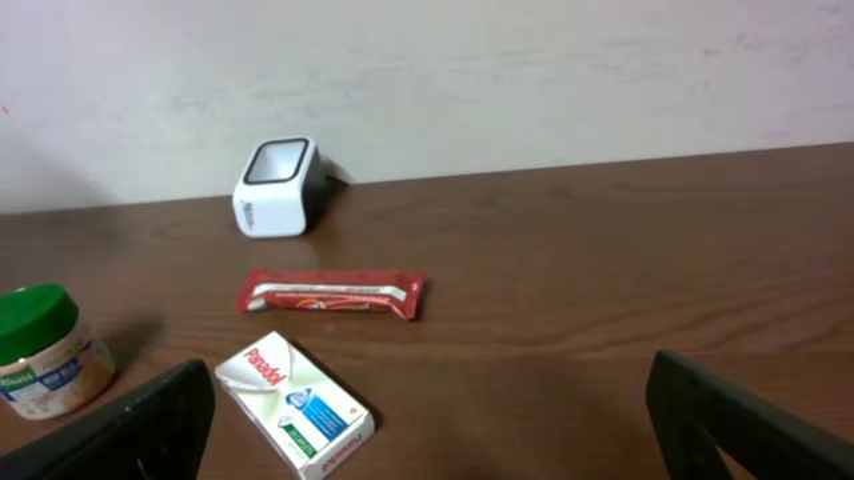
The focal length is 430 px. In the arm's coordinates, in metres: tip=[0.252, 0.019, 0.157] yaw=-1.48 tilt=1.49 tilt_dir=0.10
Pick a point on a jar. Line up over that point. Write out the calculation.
Jar: at (58, 367)
Going straight down, the gripper lands: below the picture
Gap right in the picture ~ -0.279 m
Gap up in the picture ~ 0.155 m
Picture right, in the arm's axes = (cos(yaw), sin(yaw)) = (cos(-1.48), sin(-1.48)) = (0.091, -0.996)
Picture up, in the arm's axes = (-sin(yaw), cos(yaw)) = (0.996, 0.091)
Move = gap right * picture right + gap up * picture up = -0.279 * (0.091, -0.996) + 0.155 * (0.996, 0.091) = (0.129, 0.292) m
Target = tip + move = (0.252, 0.019) + (0.129, 0.292) = (0.381, 0.311) m
Length of the move = sqrt(0.129**2 + 0.292**2) = 0.319 m
Already lined up (within 0.02 m)? 0.319 >= 0.02, so no
